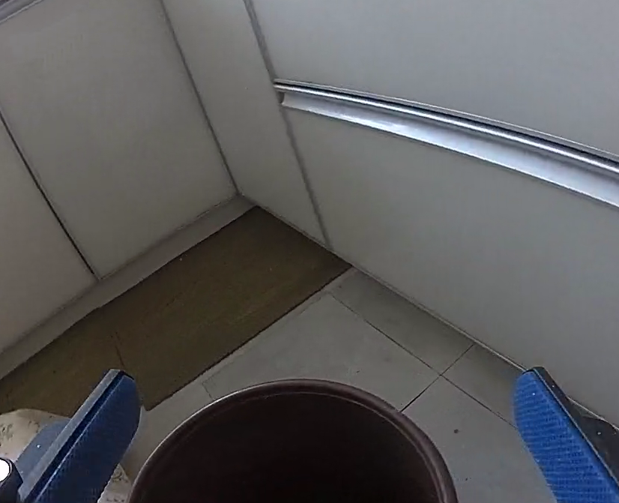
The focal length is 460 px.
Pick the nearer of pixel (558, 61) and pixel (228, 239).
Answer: That would be pixel (558, 61).
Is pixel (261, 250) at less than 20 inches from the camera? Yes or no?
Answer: No.
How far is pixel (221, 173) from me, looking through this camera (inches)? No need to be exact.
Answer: Somewhere near 43 inches.
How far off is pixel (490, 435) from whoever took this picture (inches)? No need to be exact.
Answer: It's about 22 inches away.
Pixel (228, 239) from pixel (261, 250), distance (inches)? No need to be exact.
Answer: I get 5 inches.
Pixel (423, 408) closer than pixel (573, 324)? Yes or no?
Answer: No.
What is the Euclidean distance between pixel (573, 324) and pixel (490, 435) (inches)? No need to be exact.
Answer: I'd say 9 inches.
